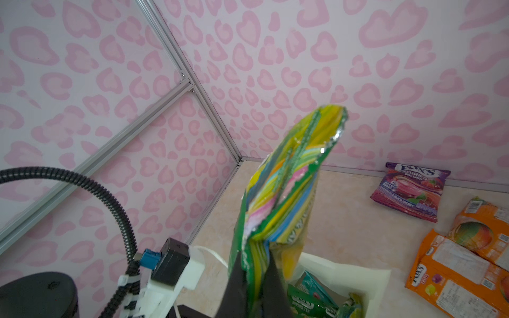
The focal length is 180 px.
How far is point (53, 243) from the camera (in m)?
0.447
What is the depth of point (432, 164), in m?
0.473
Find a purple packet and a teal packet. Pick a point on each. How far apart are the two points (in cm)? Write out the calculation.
Purple packet: pixel (411, 190), depth ≈ 44.2 cm
Teal packet: pixel (313, 285), depth ≈ 37.1 cm
Gap in the image plane ≈ 31.9 cm
Depth gap = 44.2 - 37.1 = 7.1 cm
Distance = √(gap in the image plane² + depth gap²) = √(31.9² + 7.1²) = 32.7 cm
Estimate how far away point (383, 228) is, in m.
0.446
